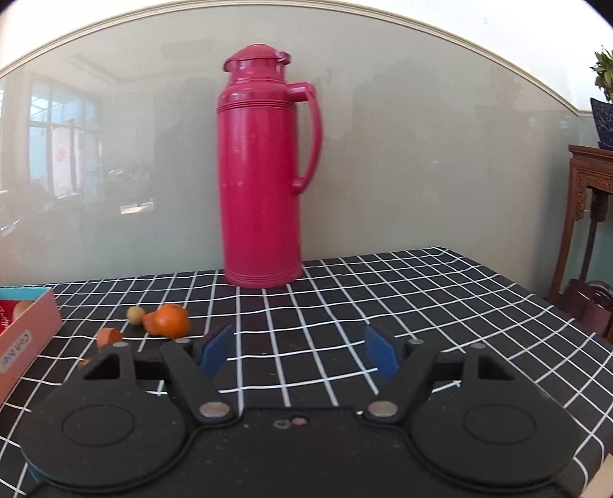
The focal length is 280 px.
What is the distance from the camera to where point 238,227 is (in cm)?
42.7

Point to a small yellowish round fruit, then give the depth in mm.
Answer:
(133, 314), 316 mm

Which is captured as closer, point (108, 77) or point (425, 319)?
point (425, 319)

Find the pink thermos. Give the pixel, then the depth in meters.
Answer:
[261,172], 0.398 meters

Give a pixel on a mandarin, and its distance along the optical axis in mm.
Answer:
(173, 320), 293 mm

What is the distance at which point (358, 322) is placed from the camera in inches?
13.37

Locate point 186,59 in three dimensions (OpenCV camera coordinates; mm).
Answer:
(-217, -382, 410)

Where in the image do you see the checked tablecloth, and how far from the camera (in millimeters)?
(422, 307), 368 millimeters

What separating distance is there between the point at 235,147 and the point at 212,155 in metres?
0.12

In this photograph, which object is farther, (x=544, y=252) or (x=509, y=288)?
(x=544, y=252)

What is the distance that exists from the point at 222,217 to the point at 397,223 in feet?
1.22

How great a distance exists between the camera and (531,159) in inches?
25.04

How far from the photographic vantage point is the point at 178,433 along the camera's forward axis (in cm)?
4.6

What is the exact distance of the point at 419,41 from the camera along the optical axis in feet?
1.56

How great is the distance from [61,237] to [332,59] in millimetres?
678

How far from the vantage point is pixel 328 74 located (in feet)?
1.56

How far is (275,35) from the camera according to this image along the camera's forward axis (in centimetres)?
42.8

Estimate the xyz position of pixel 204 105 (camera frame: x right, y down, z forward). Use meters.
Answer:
(-0.177, -0.287, 0.451)

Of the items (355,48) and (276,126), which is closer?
(276,126)

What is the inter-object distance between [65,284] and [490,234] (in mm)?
1049

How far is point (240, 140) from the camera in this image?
0.38m
